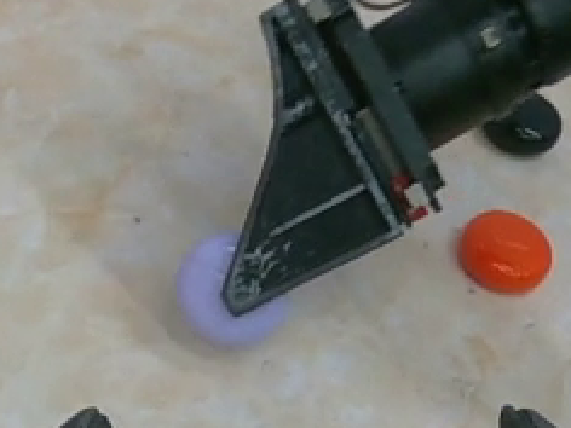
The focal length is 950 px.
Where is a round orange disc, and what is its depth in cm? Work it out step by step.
Location: (504, 252)
Edges: (460, 252), (552, 252)
Apparent size = 552 - 460 = 92 px
True size: about 4.9 cm
Depth = focal length * true size / apparent size = 950 * 4.9 / 92 = 50.6 cm
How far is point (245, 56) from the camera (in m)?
0.57
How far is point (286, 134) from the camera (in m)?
0.37
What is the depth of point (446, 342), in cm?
46.1
